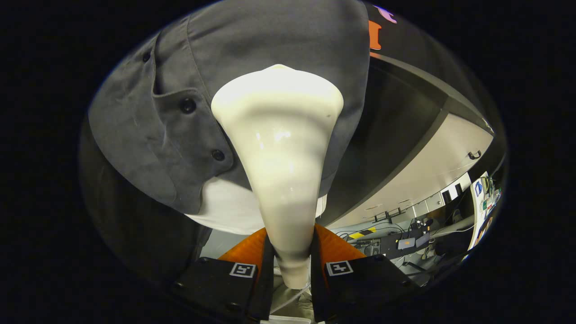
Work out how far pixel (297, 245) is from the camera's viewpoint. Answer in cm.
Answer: About 9.9 centimetres.
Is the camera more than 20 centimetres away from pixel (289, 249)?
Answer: No.
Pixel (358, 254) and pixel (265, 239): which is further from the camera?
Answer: Pixel (265, 239).
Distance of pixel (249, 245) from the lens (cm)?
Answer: About 9.3 centimetres.
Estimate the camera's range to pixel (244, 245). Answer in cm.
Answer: About 9.3 centimetres.
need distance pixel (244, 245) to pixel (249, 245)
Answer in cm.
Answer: About 0.4 centimetres.
